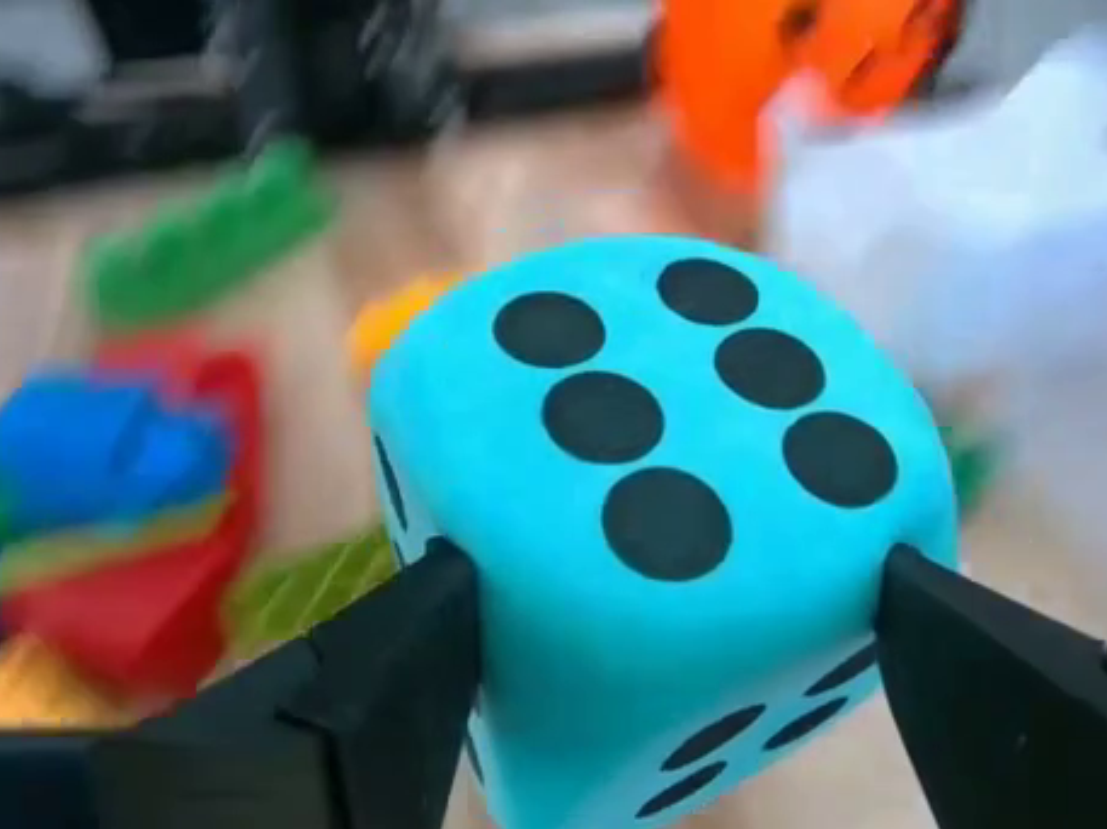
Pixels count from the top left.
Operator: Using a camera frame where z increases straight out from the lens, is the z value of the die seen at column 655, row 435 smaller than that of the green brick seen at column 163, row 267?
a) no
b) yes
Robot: b
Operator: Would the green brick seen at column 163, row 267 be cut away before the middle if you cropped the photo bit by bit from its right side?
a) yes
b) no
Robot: b
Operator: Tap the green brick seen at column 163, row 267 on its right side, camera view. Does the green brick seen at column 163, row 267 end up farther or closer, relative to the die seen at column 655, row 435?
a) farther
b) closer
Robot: a
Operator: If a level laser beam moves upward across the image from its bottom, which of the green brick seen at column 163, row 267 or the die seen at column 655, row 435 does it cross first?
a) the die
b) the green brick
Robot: a
